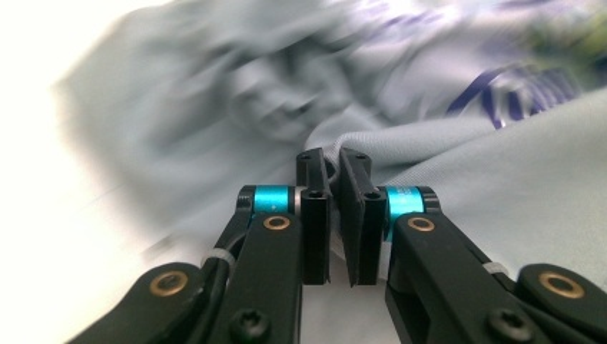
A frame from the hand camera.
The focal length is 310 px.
1. How far does the grey cloth at (501, 187) lie from the point of view of this shot (mm)? A rough figure will do. Digits only.
137
2. Along the viewing direction, how far away is pixel (371, 268) (mm)? A rough figure will do. Digits only.
88
3. Is it pixel (504, 60) or pixel (583, 131) that's closer to the camera?
pixel (583, 131)
4. What distance separates pixel (148, 43) from the camera (mm)? A rough figure will do. Digits only.
179
5. please estimate depth for pixel (387, 215)
In mm, please. A rough figure will do. Digits only.
87
6. Estimate the camera's range to pixel (506, 32). In mm, please. A rough figure will do. Digits only.
185
